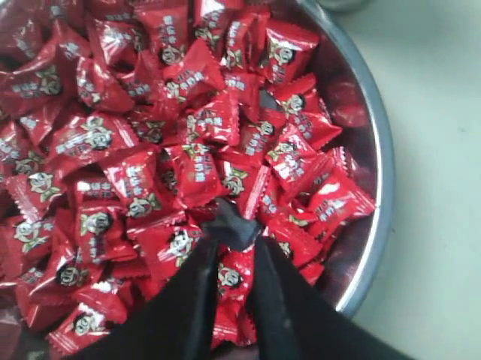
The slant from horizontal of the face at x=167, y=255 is 17 deg.
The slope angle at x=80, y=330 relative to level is 22 deg.
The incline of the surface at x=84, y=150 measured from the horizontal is 11 deg.
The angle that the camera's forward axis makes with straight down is 10 deg.
